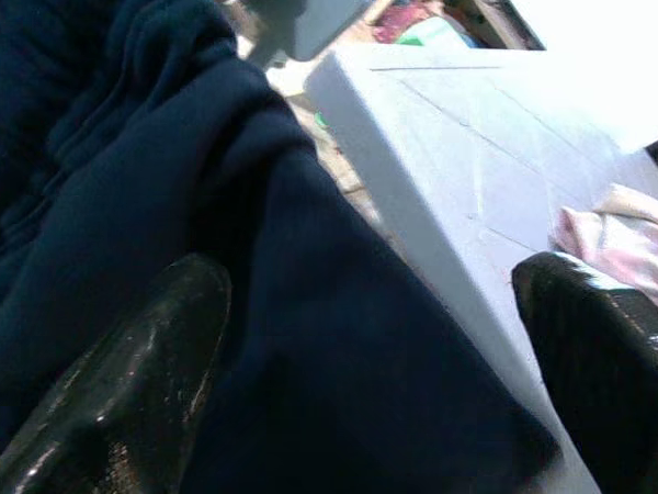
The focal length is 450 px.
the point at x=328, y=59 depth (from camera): 32 cm
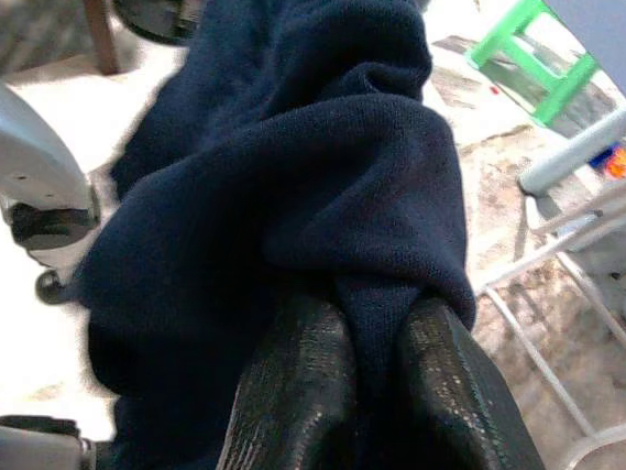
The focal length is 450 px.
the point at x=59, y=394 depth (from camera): 73 cm
